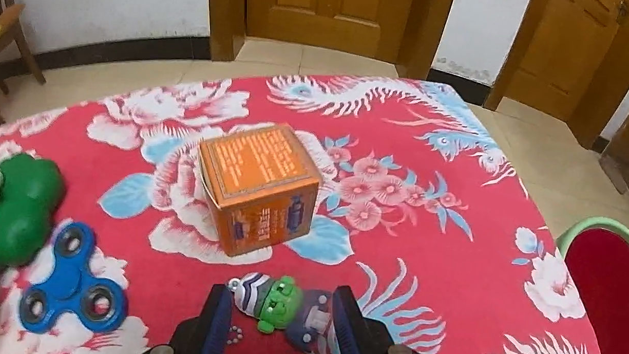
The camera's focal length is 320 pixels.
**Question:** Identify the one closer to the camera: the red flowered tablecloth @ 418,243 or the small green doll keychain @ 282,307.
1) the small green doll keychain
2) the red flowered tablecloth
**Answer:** 1

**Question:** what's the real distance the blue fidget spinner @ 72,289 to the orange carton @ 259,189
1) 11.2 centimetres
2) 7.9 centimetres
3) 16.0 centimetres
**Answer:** 1

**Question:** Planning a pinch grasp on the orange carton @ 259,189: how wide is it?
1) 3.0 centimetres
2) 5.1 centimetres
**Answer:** 2

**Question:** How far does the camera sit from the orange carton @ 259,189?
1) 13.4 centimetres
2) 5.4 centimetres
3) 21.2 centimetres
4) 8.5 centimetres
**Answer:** 1

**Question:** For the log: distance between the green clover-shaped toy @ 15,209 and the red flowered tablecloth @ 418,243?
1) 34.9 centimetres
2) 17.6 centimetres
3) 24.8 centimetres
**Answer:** 3

